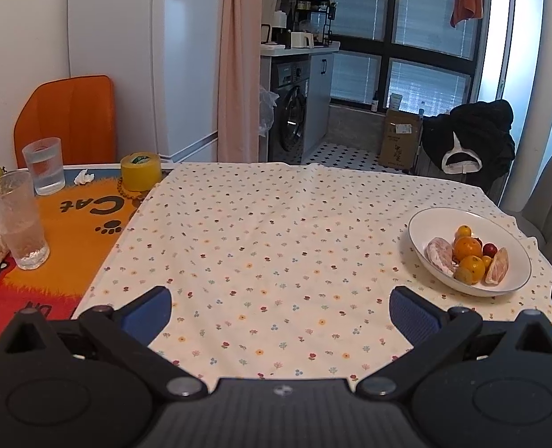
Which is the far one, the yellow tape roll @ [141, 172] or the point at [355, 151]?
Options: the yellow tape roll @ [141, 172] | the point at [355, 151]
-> the point at [355, 151]
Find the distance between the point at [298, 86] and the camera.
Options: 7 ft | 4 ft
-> 7 ft
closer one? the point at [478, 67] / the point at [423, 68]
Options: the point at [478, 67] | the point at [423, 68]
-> the point at [478, 67]
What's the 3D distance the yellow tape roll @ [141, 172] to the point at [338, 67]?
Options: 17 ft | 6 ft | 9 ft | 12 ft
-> 9 ft
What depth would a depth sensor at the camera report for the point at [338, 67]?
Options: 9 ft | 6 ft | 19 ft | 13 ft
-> 9 ft
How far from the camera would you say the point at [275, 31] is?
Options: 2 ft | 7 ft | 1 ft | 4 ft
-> 7 ft
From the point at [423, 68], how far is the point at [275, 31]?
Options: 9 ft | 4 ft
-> 4 ft
